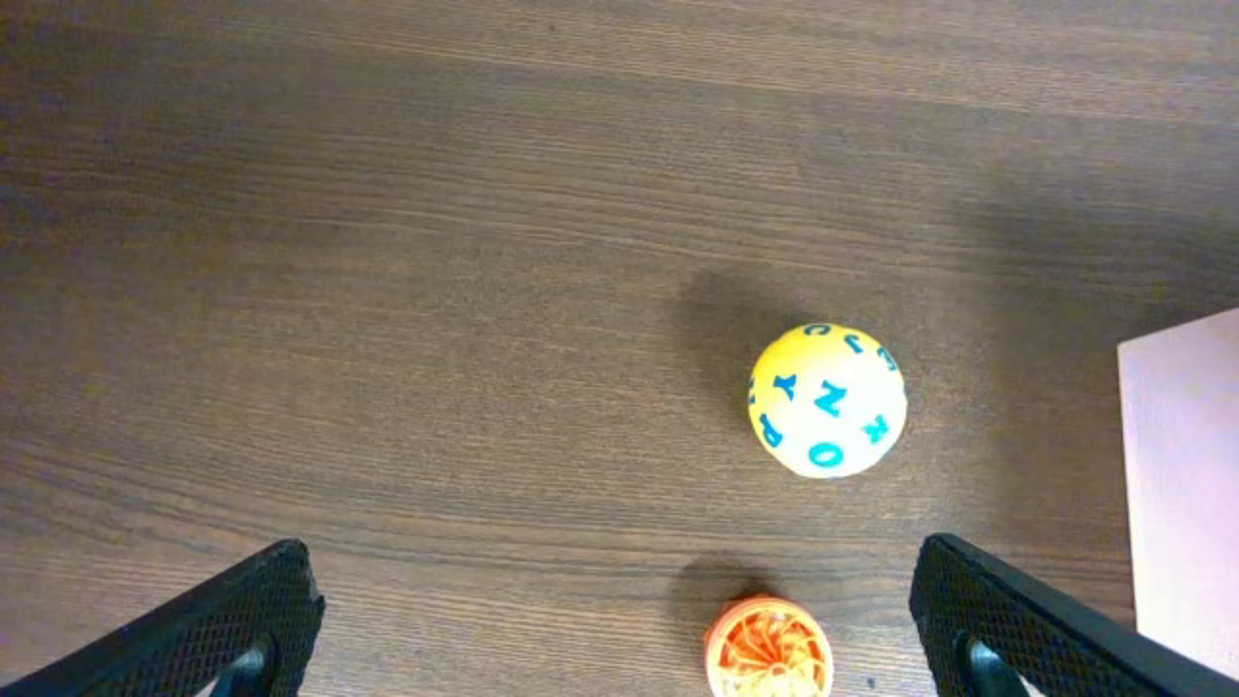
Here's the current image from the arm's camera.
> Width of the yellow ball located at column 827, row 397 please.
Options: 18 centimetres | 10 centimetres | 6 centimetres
6 centimetres
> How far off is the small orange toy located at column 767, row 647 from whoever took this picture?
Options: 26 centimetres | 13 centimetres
26 centimetres
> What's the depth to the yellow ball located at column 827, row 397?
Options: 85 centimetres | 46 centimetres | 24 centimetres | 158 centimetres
24 centimetres
